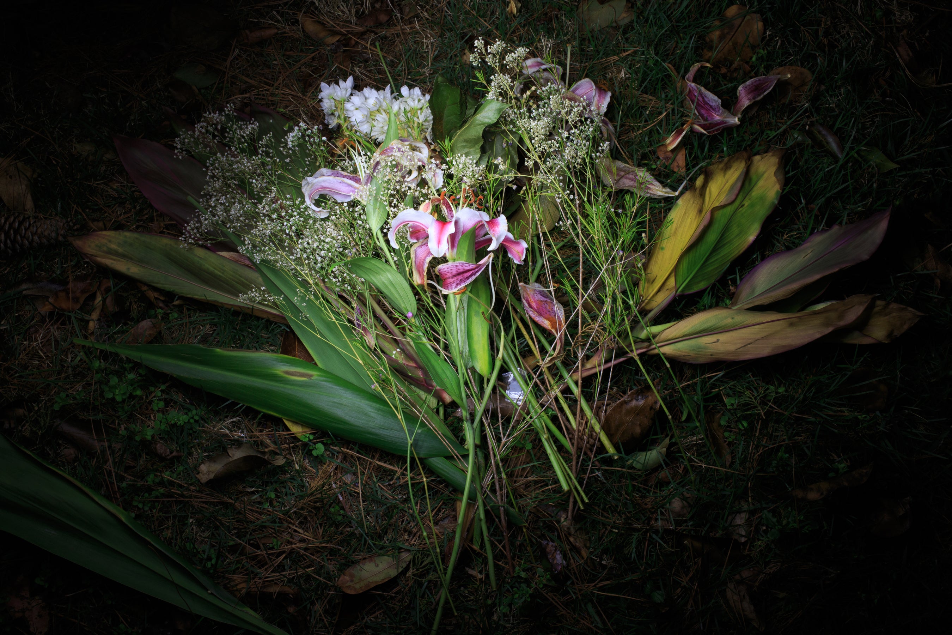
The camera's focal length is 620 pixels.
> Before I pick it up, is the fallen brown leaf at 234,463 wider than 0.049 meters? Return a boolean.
False
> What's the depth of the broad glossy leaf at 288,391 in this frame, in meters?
Somewhere near 0.567 meters.
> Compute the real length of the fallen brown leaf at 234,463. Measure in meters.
I'd guess 0.085 meters.
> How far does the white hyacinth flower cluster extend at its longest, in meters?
It measures roughly 0.109 meters.
